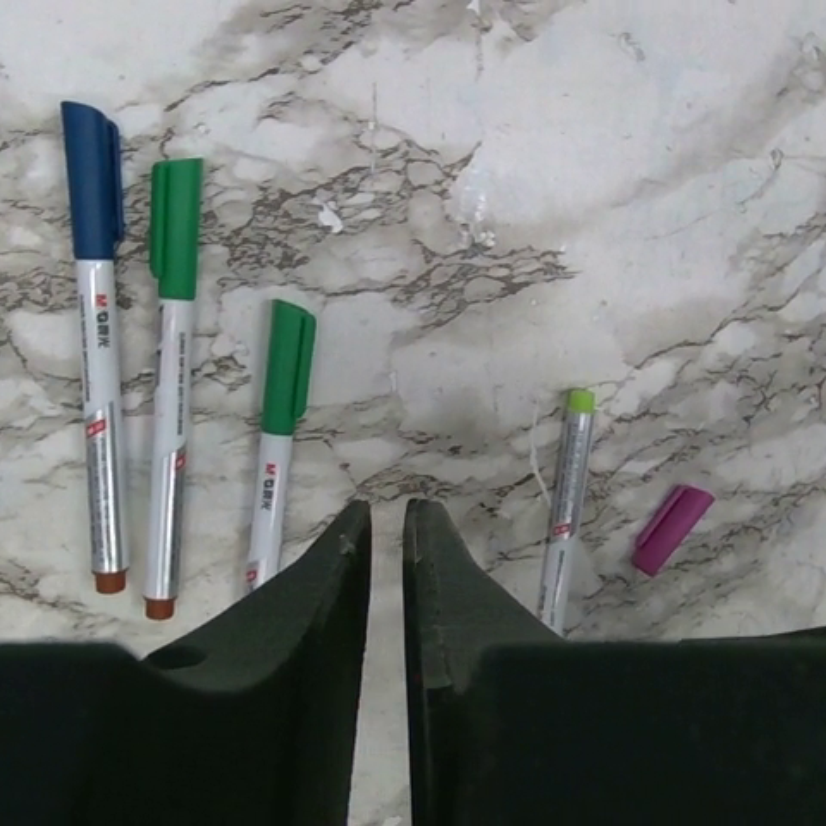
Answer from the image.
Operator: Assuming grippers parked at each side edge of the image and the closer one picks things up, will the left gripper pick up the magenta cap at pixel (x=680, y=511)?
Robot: No
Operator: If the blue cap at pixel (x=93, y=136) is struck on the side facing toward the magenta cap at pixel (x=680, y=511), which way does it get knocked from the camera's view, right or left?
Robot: Left
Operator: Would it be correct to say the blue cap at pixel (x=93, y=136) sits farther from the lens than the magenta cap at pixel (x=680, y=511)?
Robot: No
